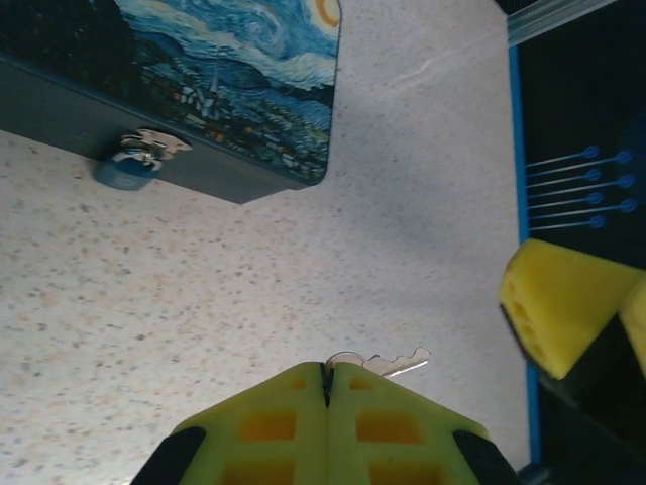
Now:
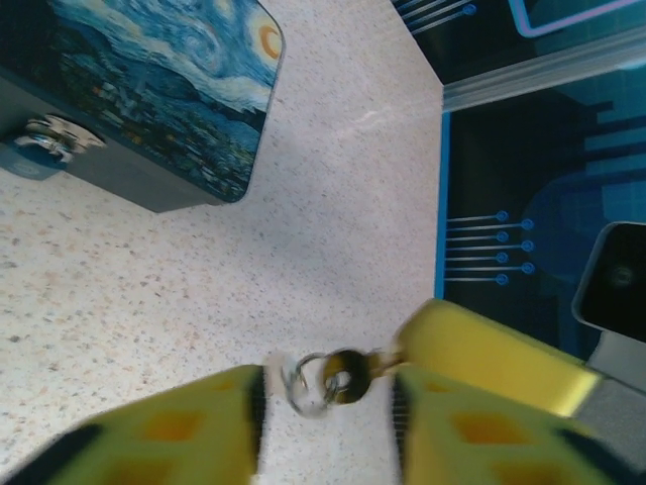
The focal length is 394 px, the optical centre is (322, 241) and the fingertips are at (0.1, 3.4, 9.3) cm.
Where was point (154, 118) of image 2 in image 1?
[232, 113]
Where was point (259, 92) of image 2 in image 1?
[325, 66]
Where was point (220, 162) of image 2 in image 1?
[298, 145]
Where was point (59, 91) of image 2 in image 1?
[145, 104]
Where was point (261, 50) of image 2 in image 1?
[320, 20]
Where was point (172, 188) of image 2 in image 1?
[255, 179]
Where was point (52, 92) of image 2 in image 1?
[141, 106]
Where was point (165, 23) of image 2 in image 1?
[226, 14]
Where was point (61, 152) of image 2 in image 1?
[152, 161]
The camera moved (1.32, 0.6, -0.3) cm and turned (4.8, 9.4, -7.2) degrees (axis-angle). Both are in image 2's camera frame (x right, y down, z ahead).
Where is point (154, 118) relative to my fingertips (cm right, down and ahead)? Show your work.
Match in image 1: (232, 113)
Lens distortion: small
With the camera's turn undone = (232, 113) rotated by (-4.8, -9.4, 7.2) degrees = (180, 129)
Parallax in x = 180 - 154 = 26 px
Pixels from centre = 180 - 322 = -142 px
Depth = (focal length × move right - pixels from centre × move ahead) / parallax = (394 × 1.32 - (-142) × (-0.3)) / 26 = (520.08 - 42.6) / 26 = 477.48 / 26 = 18.4 cm
Right of the camera = (x - centre x) × depth / focal length = (154 - 322) × 18.4 / 394 = -7.8 cm
Down from the camera = (y - centre y) × depth / focal length = (118 - 241) × 18.4 / 394 = -5.7 cm
Offset = (right, down, depth) - fingertips = (-7.8, -5.7, 18.4) - (0.1, 3.4, 9.3) = (-7.9, -9.1, 9.1) cm
Would the fingertips close on that exact spot? no
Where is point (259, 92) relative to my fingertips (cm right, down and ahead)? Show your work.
Match in image 1: (325, 66)
Lens distortion: small
With the camera's turn undone = (325, 66) rotated by (-4.8, -9.4, 7.2) degrees = (280, 101)
Parallax in x = 280 - 259 = 21 px
Pixels from centre = 280 - 322 = -42 px
Depth = (focal length × move right - pixels from centre × move ahead) / parallax = (394 × 1.32 - (-42) × (-0.3)) / 21 = (520.08 - 12.6) / 21 = 507.48 / 21 = 24.2 cm
Right of the camera = (x - centre x) × depth / focal length = (259 - 322) × 24.2 / 394 = -3.9 cm
Down from the camera = (y - centre y) × depth / focal length = (92 - 241) × 24.2 / 394 = -9.2 cm
Offset = (right, down, depth) - fingertips = (-3.9, -9.2, 24.2) - (0.1, 3.4, 9.3) = (-4.0, -12.6, 14.9) cm
Would the fingertips close on that exact spot? no
